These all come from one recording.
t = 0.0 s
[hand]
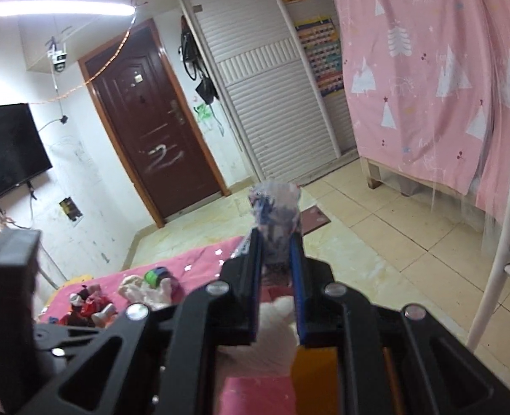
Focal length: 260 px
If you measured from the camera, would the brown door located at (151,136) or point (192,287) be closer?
point (192,287)
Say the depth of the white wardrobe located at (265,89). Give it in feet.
about 6.2 feet
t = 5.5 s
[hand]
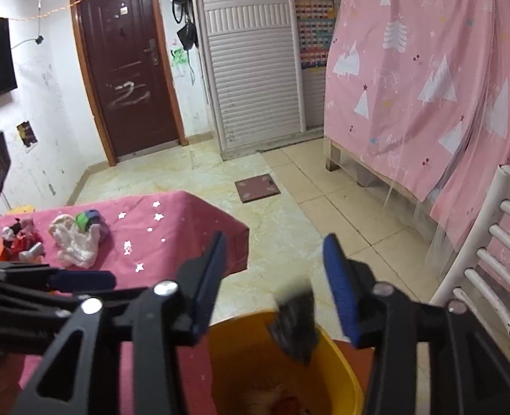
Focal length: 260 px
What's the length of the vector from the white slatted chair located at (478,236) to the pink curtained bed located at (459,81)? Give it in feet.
about 3.0 feet
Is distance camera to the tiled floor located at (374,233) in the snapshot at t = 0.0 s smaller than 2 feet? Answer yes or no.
no
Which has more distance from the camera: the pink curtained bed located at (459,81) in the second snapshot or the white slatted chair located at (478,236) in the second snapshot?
the pink curtained bed
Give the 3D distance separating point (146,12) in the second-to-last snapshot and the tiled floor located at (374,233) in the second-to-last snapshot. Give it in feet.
about 8.6 feet
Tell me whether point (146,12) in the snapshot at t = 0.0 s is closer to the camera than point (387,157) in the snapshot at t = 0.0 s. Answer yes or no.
no
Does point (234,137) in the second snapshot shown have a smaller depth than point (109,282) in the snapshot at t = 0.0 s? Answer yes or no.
no
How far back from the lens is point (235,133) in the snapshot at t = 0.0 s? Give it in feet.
about 6.5 feet
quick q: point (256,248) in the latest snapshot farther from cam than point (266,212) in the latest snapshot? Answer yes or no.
no
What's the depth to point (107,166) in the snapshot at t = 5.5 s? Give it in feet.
about 8.1 feet
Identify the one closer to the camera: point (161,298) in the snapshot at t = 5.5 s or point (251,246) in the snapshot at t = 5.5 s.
point (161,298) in the snapshot at t = 5.5 s
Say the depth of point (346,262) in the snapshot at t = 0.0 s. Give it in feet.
about 4.2 feet
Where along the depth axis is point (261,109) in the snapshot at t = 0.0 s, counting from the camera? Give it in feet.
about 6.4 feet
